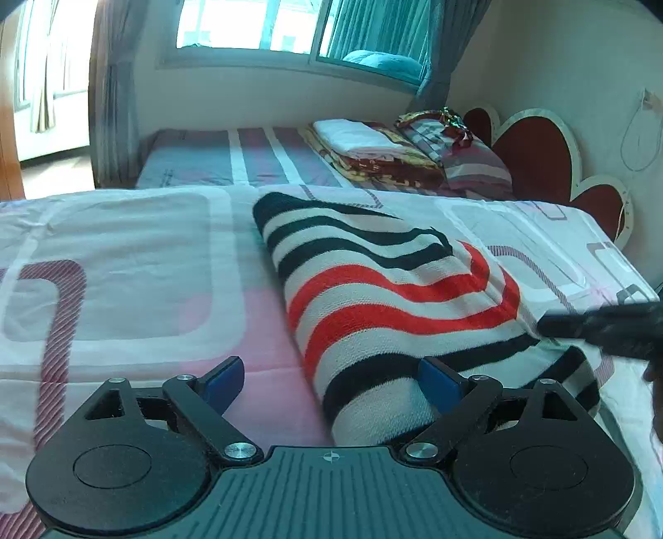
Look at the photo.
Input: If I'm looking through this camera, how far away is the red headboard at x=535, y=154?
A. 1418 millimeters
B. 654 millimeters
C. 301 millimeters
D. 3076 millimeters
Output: A.
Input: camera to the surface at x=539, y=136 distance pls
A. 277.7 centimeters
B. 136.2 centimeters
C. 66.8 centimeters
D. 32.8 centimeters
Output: B.
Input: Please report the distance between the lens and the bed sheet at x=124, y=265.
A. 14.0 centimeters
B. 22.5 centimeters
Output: B.
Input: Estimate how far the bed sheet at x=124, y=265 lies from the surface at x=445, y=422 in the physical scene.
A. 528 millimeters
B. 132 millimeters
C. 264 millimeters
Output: C.
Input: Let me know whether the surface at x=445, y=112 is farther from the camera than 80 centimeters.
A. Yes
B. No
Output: A.
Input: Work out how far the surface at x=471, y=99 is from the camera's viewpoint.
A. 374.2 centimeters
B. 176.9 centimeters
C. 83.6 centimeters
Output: B.
